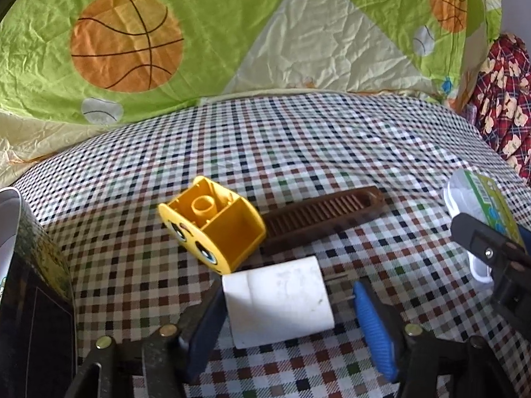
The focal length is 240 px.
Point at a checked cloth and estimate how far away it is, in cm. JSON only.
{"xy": [297, 144], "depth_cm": 24.1}
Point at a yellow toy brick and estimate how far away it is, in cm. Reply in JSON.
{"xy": [214, 224], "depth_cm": 11.2}
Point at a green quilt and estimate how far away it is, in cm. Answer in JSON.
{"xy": [181, 36], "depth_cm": 20.2}
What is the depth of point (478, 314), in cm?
12.2
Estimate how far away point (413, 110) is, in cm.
33.2
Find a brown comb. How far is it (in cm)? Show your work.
Position in the image: (320, 222)
Edges: (313, 197), (325, 238)
Size in pixels = √((325 - 313)² + (238 - 197)²) = 43 px
Real size ≈ 3.0 cm
Distance = focal length · real size / size in pixels = 240 · 3.0 / 43 = 16.7 cm
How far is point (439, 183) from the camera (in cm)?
21.8
